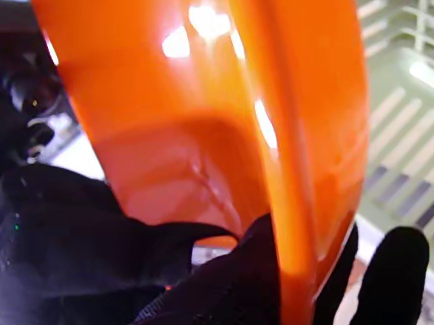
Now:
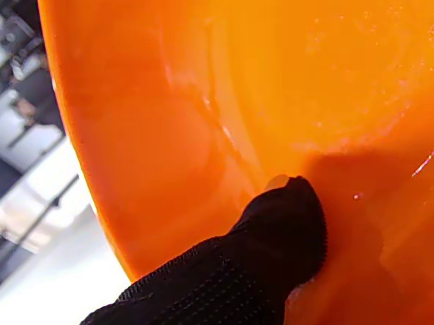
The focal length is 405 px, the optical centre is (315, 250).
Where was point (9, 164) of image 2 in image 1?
hidden
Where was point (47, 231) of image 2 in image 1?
hidden
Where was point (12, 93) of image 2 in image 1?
hidden
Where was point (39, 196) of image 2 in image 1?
hidden
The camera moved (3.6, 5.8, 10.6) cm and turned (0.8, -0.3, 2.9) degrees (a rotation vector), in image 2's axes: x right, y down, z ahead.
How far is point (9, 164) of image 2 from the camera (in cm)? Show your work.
Same point in image 1: hidden, so can't triangulate
Estimated depth ≈ 336.0 cm
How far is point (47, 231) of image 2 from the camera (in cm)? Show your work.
Same point in image 1: hidden, so can't triangulate
Estimated depth ≈ 267.0 cm
